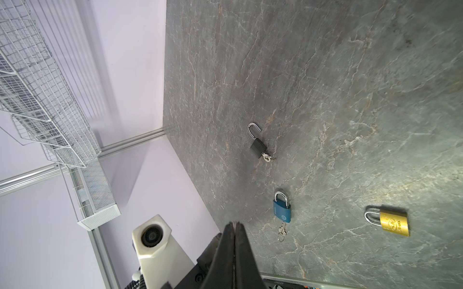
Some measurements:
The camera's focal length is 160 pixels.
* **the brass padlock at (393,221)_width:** 25 mm
